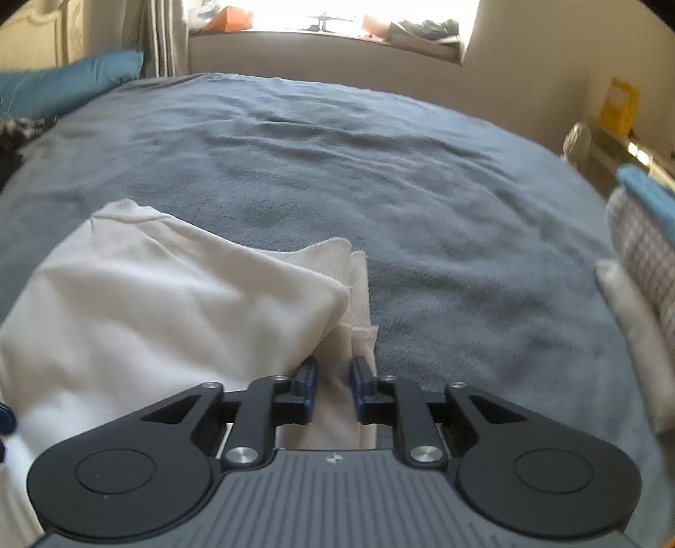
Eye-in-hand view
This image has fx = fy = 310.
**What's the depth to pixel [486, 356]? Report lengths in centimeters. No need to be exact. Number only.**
20

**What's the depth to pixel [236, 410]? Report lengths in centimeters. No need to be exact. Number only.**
8

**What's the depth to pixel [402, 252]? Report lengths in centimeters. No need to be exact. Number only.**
26

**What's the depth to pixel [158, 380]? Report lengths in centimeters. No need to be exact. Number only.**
12

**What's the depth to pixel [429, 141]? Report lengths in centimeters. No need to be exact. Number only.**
47

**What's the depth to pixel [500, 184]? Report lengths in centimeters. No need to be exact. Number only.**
41

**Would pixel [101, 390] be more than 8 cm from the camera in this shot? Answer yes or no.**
yes

